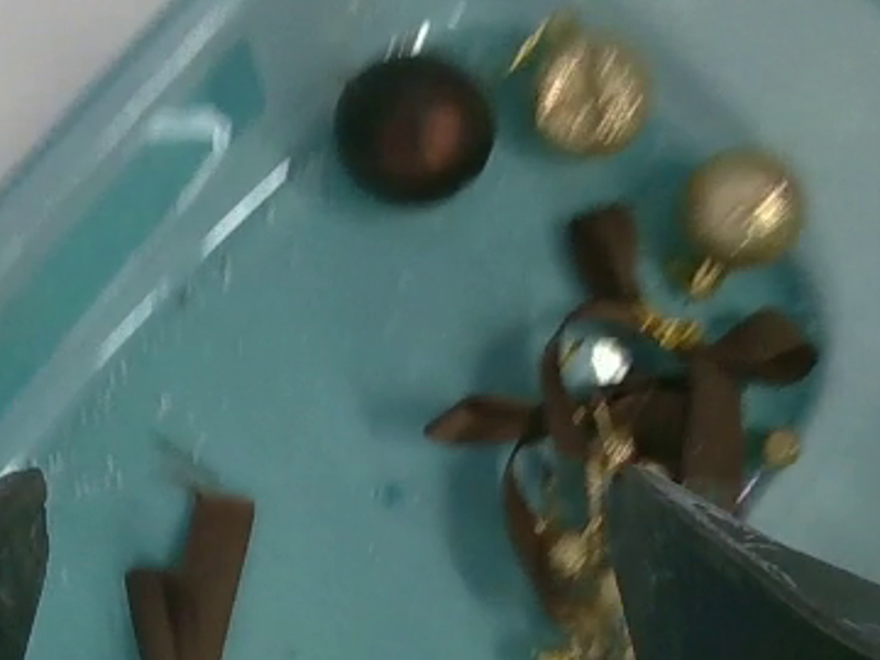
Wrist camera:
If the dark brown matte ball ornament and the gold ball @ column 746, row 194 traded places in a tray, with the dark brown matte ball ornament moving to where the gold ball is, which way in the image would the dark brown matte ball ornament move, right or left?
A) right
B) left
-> A
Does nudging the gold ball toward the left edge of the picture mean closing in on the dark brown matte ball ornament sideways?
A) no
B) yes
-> B
